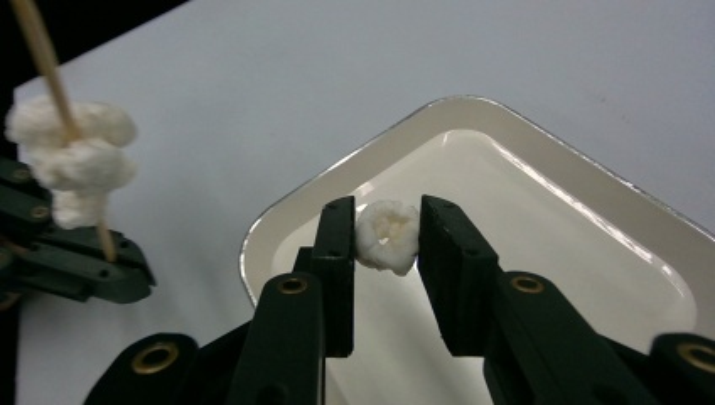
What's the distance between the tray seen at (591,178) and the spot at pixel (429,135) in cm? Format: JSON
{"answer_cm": 8.0}
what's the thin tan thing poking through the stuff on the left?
a wooden skewer
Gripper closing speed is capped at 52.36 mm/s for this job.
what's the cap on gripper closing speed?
52.36 mm/s
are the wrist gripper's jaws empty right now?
No, there's a white lump between them.
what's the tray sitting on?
The tray is sitting on a pale grey-white surface.
